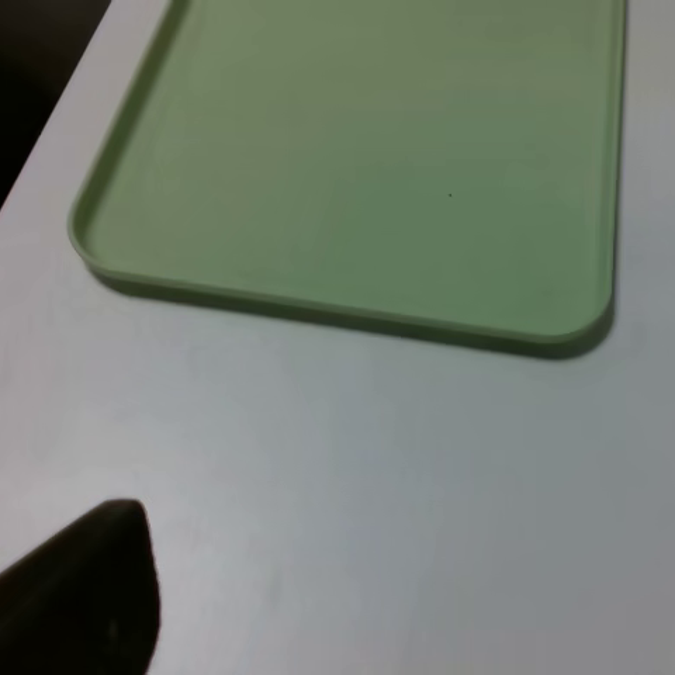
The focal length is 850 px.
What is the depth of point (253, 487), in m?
0.352
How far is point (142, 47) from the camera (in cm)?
47.7
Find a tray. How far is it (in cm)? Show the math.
Pixel: (362, 155)
Endpoints: (98, 158), (618, 179)
Size in the image = √((618 − 98)² + (179 − 158)²) = 520 px
True size ≈ 26.0 cm
Distance from the camera = focal length × true size / size in the image = 850 × 26.0 / 520 = 42.5 cm
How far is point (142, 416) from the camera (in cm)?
36.4
